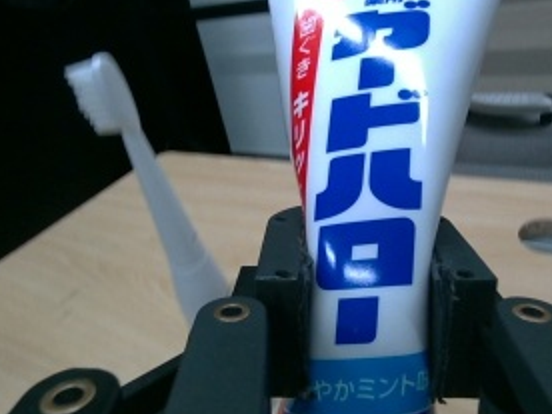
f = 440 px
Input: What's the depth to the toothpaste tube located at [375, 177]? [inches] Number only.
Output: 3.3
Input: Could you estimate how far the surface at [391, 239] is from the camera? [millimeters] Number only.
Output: 81
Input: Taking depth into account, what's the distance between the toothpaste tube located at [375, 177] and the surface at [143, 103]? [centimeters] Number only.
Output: 156.6
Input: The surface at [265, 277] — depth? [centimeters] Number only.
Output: 7.5
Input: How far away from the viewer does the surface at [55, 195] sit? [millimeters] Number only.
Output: 1355
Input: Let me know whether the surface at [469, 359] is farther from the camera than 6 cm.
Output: yes
